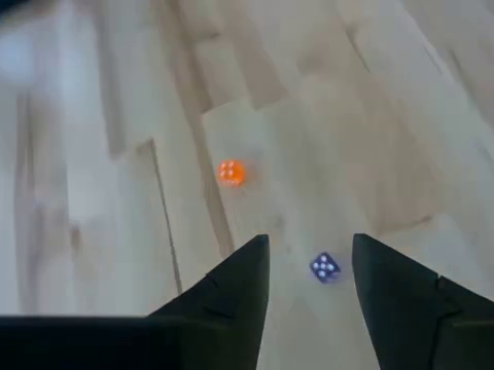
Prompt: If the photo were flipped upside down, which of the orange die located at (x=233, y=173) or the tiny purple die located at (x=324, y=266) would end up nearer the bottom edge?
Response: the orange die

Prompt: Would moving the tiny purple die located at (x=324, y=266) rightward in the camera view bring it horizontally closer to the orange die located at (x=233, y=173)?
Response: no

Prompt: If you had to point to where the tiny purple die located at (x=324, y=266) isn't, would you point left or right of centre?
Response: left

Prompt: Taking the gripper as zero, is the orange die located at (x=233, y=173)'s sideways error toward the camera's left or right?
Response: left

